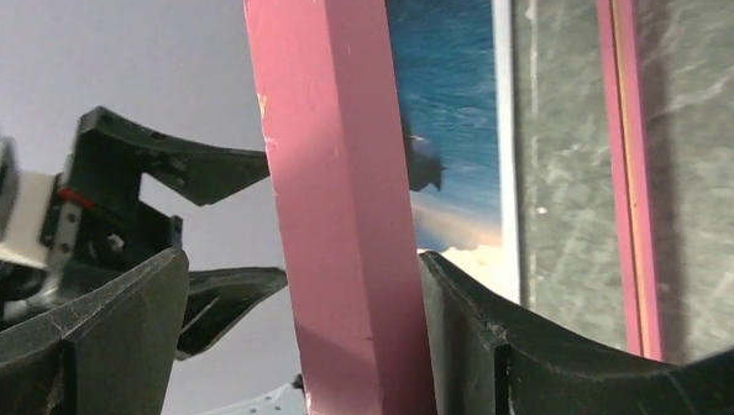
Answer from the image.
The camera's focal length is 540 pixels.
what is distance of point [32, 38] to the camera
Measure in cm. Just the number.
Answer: 69
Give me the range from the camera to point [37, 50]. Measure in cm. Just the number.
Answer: 69
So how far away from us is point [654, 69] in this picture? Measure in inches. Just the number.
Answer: 14
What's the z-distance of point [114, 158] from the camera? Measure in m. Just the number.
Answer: 0.32
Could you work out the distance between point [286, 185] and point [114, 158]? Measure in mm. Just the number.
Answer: 254
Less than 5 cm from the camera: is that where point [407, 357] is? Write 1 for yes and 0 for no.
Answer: 0
